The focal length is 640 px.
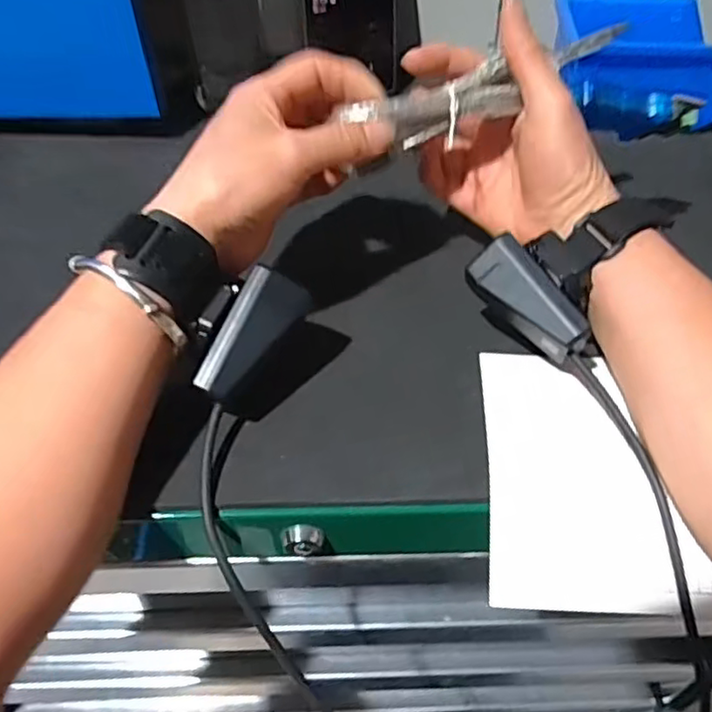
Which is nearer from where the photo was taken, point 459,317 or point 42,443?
point 42,443

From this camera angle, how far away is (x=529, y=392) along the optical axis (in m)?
0.364

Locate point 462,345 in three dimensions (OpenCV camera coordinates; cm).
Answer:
(6.1, -0.6, 36.6)

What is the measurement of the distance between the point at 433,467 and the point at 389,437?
29 mm

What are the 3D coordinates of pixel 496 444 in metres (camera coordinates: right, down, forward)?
(0.076, 0.048, 0.342)

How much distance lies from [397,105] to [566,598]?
0.867ft

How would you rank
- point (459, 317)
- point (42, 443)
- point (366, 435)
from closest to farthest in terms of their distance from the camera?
1. point (42, 443)
2. point (366, 435)
3. point (459, 317)

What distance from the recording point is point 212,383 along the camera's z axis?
30.3 cm

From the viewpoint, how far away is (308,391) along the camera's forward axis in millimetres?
347

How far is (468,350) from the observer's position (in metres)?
0.362

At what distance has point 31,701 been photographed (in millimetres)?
574

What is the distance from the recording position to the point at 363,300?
399mm

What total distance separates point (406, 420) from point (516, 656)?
0.276 metres

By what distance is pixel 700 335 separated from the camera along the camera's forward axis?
284mm

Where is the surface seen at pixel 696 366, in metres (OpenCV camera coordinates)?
(0.152, 0.005, 0.278)

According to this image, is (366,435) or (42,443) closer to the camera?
(42,443)

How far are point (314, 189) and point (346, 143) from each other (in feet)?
0.242

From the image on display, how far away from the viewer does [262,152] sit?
1.010 feet

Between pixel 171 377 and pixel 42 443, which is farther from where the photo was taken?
pixel 171 377

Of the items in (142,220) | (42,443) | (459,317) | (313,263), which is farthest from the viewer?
(313,263)

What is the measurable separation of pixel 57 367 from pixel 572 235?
0.839ft

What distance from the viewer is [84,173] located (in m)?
0.500
